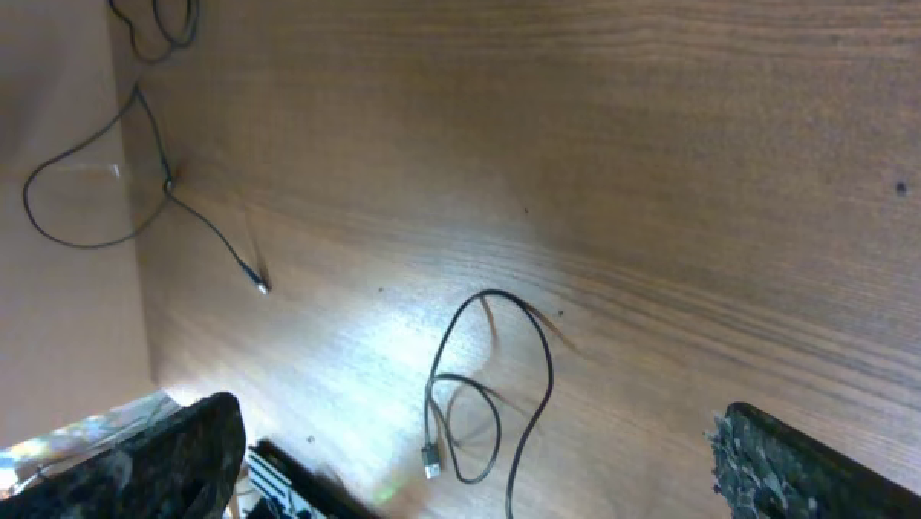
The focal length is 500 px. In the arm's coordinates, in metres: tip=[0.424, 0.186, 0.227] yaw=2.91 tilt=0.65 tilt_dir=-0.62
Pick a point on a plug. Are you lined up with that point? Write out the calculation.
Plug: pixel (430, 450)
Spot straight below the gripper: (724, 240)
Error right in the picture ≈ -0.229 m
Error up in the picture ≈ -0.226 m
Picture right, in the arm's axes = (cos(yaw), sin(yaw)) = (cos(2.91), sin(2.91)) = (-0.973, 0.230)
Picture up, in the arm's axes = (-sin(yaw), cos(yaw)) = (-0.230, -0.973)
Move = error right × picture right + error up × picture up = -0.229 × (-0.973, 0.230) + (-0.226) × (-0.230, -0.973) = (0.275, 0.167) m
Goal = tip + move = (0.424, 0.186) + (0.275, 0.167) = (0.699, 0.353) m
Distance to move = √(0.275² + 0.167²) = 0.322 m
Lined up (within 0.02 m)? 0.322 ≥ 0.02, so no
